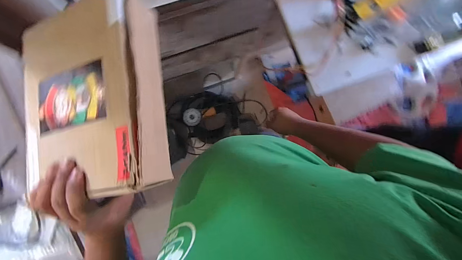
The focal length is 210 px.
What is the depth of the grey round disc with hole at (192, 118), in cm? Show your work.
Edges: (182, 117), (201, 117)
Actual span ≈ 11.5 cm
Span in the image = 201 − 182 = 19 px
Distance = focal length × actual span ÷ span in the image = 210 × 11.5 ÷ 19 = 127.1 cm
